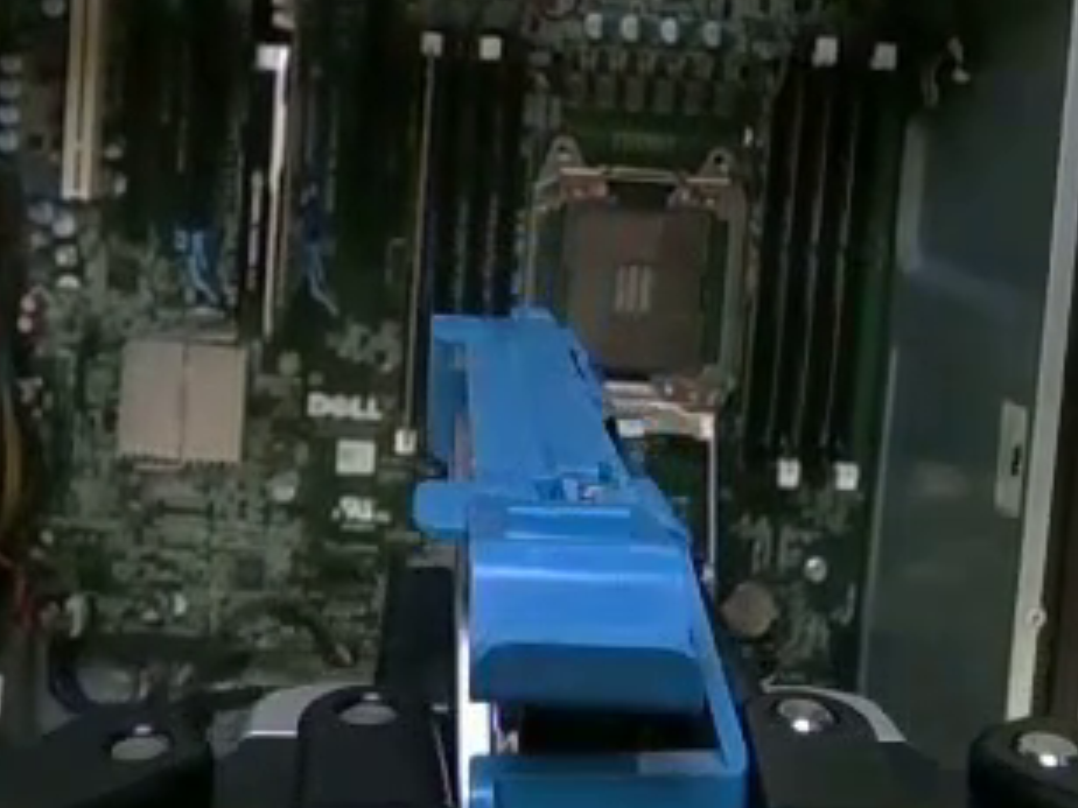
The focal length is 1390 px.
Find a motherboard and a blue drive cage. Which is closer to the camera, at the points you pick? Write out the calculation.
Motherboard: pixel (568, 96), depth ≈ 49.8 cm
Blue drive cage: pixel (610, 774), depth ≈ 11.0 cm
Depths: 11.0 < 49.8
Answer: blue drive cage
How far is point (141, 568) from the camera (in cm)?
51.3
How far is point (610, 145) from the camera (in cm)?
50.0
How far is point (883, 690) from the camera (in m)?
0.48
